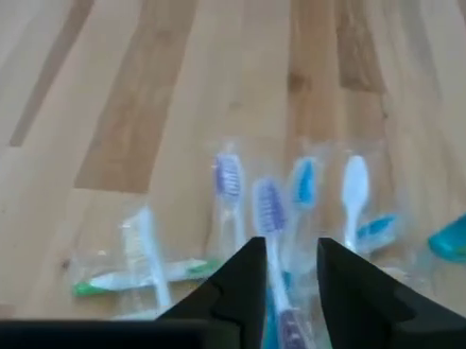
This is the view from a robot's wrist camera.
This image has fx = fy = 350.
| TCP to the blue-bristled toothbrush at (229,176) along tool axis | 0.089 m |
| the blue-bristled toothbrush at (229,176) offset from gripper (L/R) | left by 0.028 m |
